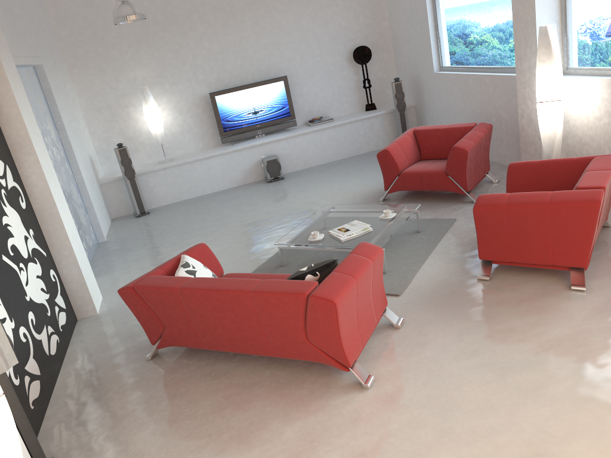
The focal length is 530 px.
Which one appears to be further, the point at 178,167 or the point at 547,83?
the point at 178,167

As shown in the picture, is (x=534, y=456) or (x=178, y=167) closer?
(x=534, y=456)

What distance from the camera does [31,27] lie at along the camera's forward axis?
6.77 metres

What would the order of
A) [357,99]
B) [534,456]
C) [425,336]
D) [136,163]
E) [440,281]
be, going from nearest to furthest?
[534,456] < [425,336] < [440,281] < [136,163] < [357,99]

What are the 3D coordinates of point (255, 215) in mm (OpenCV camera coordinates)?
(-695, -185, 7289)

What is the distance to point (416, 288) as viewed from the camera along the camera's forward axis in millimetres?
4473

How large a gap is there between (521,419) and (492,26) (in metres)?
5.50

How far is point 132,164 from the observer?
27.0ft

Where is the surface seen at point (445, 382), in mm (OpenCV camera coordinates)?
(871, 956, 3294)

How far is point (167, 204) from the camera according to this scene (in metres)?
8.83

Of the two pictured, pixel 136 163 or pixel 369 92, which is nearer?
pixel 136 163

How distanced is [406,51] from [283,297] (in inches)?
279

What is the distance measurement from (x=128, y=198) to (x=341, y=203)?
3.74 metres

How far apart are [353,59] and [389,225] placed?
5297 mm

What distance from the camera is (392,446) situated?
9.50 ft

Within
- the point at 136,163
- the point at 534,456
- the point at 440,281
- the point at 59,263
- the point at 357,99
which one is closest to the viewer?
the point at 534,456

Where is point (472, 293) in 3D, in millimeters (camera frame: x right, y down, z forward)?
(1330, 516, 4218)

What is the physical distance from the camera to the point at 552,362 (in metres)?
3.27

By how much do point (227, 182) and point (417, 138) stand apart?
3500 millimetres

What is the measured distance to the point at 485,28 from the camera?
22.8ft

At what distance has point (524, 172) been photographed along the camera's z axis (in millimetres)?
4830

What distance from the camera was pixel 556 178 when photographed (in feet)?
15.3

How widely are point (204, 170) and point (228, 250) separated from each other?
298 centimetres
